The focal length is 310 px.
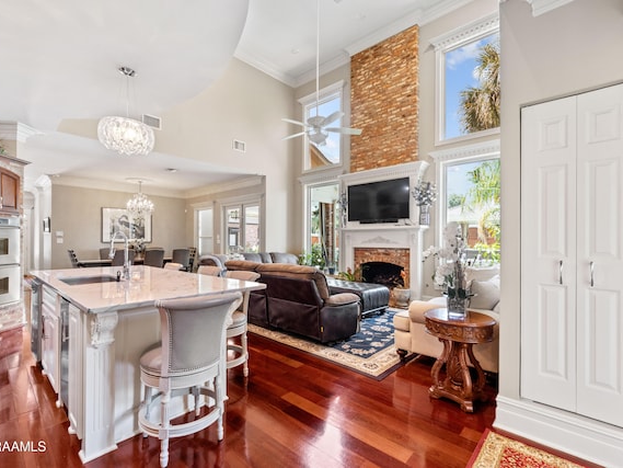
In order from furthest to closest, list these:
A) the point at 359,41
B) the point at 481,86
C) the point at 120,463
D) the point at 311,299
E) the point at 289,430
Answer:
the point at 359,41, the point at 481,86, the point at 311,299, the point at 289,430, the point at 120,463

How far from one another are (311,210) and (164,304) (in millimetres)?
6887

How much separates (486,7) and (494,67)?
1085 millimetres

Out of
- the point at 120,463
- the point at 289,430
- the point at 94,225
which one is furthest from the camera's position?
the point at 94,225

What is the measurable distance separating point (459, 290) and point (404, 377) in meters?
1.03

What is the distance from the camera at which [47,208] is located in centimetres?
791

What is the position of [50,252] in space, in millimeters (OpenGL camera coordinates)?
(-6761, -482, -7671)

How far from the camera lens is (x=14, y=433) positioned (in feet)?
6.41

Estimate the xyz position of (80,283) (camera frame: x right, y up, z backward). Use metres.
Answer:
(-2.17, -0.46, -2.79)

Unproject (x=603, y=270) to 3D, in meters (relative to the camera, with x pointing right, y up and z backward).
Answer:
(1.73, -0.21, -1.90)

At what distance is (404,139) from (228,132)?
3890mm

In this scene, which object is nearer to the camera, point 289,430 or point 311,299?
point 289,430

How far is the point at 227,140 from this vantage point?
6.94 meters

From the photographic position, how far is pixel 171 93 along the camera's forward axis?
355 centimetres

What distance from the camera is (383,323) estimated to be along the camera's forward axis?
466 cm

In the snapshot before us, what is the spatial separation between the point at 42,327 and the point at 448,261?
3804 millimetres

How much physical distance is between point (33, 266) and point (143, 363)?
10.1 meters

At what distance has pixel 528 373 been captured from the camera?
2133 mm

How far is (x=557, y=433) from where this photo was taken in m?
1.99

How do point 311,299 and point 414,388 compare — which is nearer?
point 414,388

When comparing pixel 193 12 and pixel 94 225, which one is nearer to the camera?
pixel 193 12

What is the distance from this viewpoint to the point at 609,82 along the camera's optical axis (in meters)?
1.88

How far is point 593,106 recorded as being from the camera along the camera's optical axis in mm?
1923
